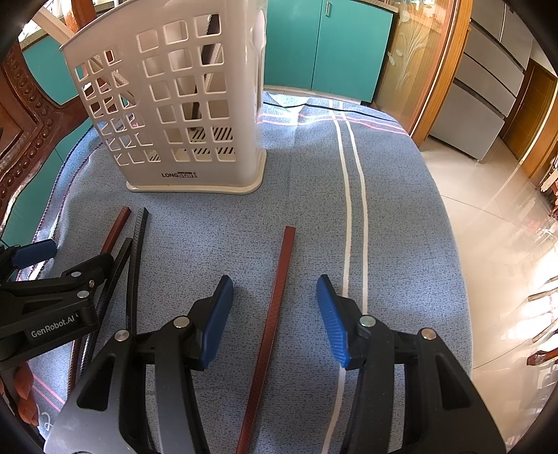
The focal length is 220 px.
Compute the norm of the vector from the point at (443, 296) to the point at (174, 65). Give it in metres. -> The distance is about 0.217 metres.
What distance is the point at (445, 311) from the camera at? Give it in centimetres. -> 10.1 centimetres or so.
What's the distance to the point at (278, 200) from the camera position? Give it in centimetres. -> It's roughly 16.0 centimetres from the lens.
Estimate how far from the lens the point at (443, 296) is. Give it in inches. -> Its depth is about 4.2 inches.
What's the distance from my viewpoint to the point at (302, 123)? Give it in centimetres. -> Its depth is about 21.3 centimetres.
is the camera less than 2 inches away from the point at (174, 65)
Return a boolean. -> False
